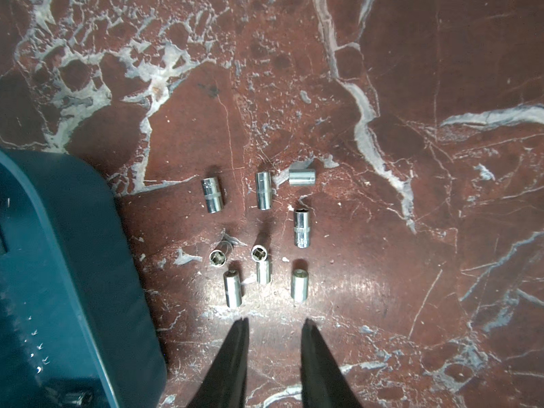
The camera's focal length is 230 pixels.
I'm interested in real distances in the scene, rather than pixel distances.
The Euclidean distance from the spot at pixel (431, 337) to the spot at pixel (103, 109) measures 314 millimeters.
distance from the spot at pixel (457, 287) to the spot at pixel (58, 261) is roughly 270 millimeters
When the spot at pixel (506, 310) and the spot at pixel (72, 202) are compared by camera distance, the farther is the spot at pixel (506, 310).
